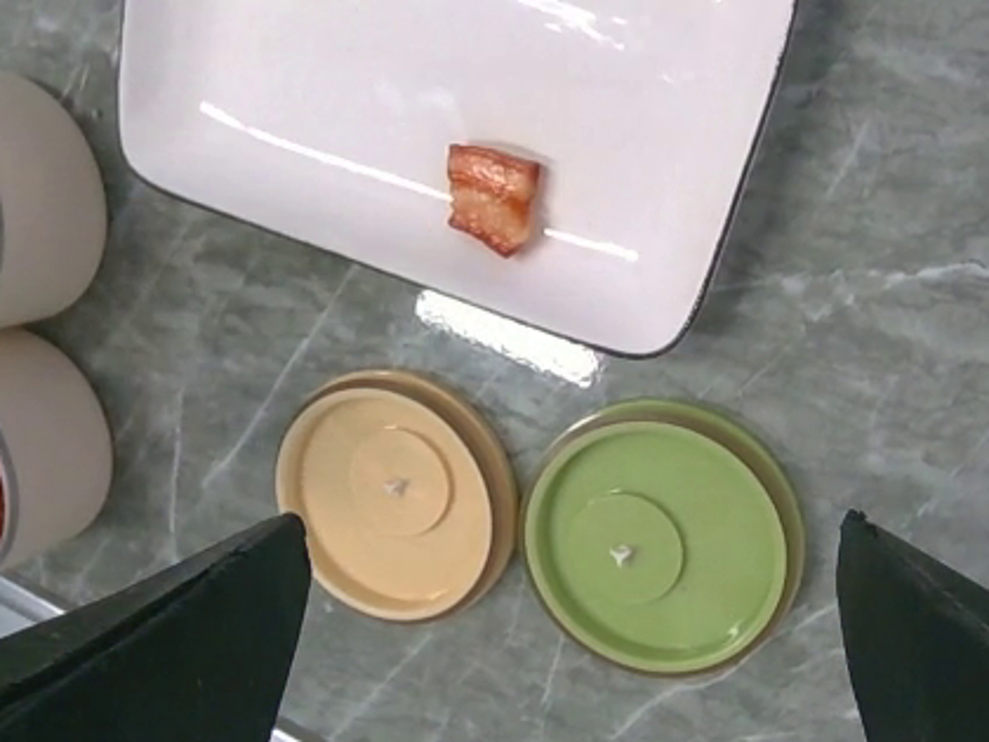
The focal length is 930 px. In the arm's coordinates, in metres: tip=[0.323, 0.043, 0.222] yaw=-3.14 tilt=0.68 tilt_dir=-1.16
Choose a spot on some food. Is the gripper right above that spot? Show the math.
Food: at (495, 187)
Going straight down, the gripper lands at: (766, 336)
Offset right in the picture ~ -0.098 m
Offset up in the picture ~ 0.054 m
Picture right, in the arm's axes = (cos(yaw), sin(yaw)) = (cos(-3.14), sin(-3.14)) = (-1.000, -0.002)
Picture up, in the arm's axes = (-sin(yaw), cos(yaw)) = (0.002, -1.000)
Move = offset right * picture right + offset up * picture up = -0.098 * (-1.000, -0.002) + 0.054 * (0.002, -1.000) = (0.098, -0.054) m
New position = tip + move = (0.323, 0.043) + (0.098, -0.054) = (0.421, -0.011) m
Distance to move = sqrt(0.098**2 + (-0.054)**2) = 0.112 m
Lined up (within 0.02 m)? 0.112 >= 0.02, so no
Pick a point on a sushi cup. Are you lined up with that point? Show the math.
Sushi cup: at (12, 265)
Going straight down, the gripper lands at: (766, 336)
Offset right in the picture ~ -0.297 m
Offset up in the picture ~ 0.024 m
Picture right, in the arm's axes = (cos(yaw), sin(yaw)) = (cos(-3.14), sin(-3.14)) = (-1.000, -0.002)
Picture up, in the arm's axes = (-sin(yaw), cos(yaw)) = (0.002, -1.000)
Move = offset right * picture right + offset up * picture up = -0.297 * (-1.000, -0.002) + 0.024 * (0.002, -1.000) = (0.297, -0.023) m
New position = tip + move = (0.323, 0.043) + (0.297, -0.023) = (0.620, 0.020) m
Distance to move = sqrt(0.297**2 + (-0.023)**2) = 0.298 m
Lined up (within 0.02 m)? 0.298 >= 0.02, so no
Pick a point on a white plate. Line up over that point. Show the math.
White plate: at (337, 22)
Going straight down, the gripper lands at: (766, 336)
Offset right in the picture ~ -0.166 m
Offset up in the picture ~ 0.115 m
Picture right, in the arm's axes = (cos(yaw), sin(yaw)) = (cos(-3.14), sin(-3.14)) = (-1.000, -0.002)
Picture up, in the arm's axes = (-sin(yaw), cos(yaw)) = (0.002, -1.000)
Move = offset right * picture right + offset up * picture up = -0.166 * (-1.000, -0.002) + 0.115 * (0.002, -1.000) = (0.166, -0.115) m
New position = tip + move = (0.323, 0.043) + (0.166, -0.115) = (0.489, -0.072) m
Distance to move = sqrt(0.166**2 + (-0.115)**2) = 0.202 m
Lined up already (within 0.02 m)? 0.202 >= 0.02, so no
